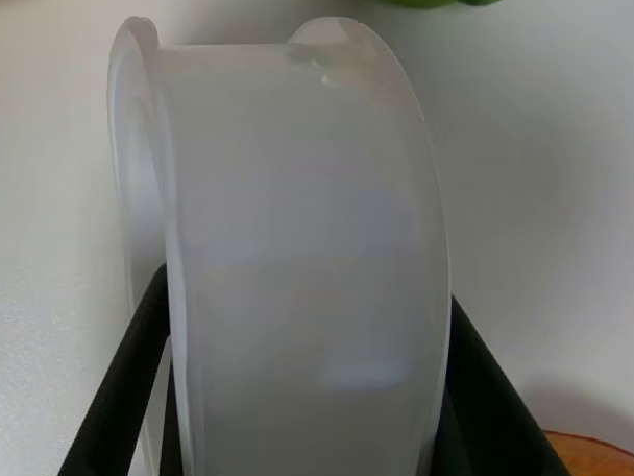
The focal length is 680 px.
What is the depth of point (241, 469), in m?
0.08
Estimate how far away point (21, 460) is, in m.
0.19
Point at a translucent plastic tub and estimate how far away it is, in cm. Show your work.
Pixel: (277, 182)
Edge pixels: (171, 322), (447, 288)
Apparent size = √((447 − 171)² + (322 − 288)²) = 278 px
Actual size ≈ 3.4 cm
Distance from the camera = focal length × actual size / apparent size = 680 × 3.4 / 278 = 8.3 cm
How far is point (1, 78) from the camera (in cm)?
18.6
